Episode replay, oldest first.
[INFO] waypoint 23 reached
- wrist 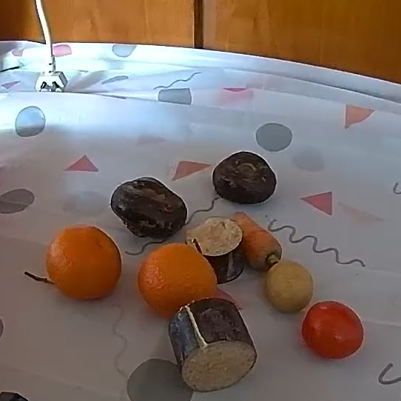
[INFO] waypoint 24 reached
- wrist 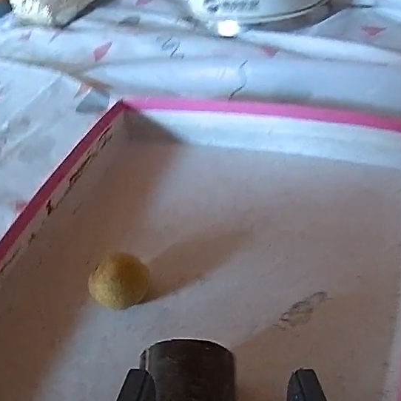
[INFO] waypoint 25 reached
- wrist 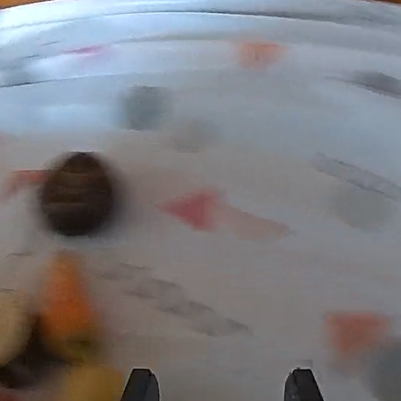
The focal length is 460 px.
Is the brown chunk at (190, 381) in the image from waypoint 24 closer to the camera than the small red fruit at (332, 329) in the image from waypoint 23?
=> Yes.
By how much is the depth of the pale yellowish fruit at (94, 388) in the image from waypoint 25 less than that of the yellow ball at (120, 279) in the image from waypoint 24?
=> 1.9 inches.
